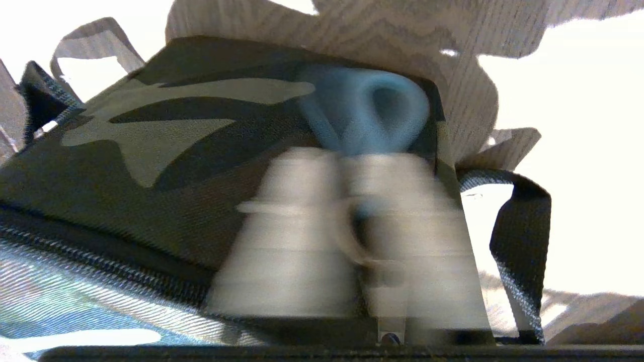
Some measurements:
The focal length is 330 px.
What distance is there between the camouflage lid at pixel (151, 146) and the point at (1, 304) (cm)? Answer in a sentence. I get 8.2 cm.
distance from camera to the camouflage lid at pixel (151, 146) (cm)? Tell me briefly. Somewhere near 12.8 cm.
What's the camera's distance to the point at (190, 231) (cm)? Tell me briefly. Looks like 10.7 cm.
closest to cam between the point at (616, 314) and the point at (480, 107)? Answer in a sentence. The point at (480, 107) is nearer the lens.
In terms of distance from the camera, does the point at (287, 92) exceed the point at (512, 94)? No.
Check the photo: how much farther is the point at (382, 64) than the point at (1, 304) (cm)? Answer in a sentence. The gap is 9.0 cm.
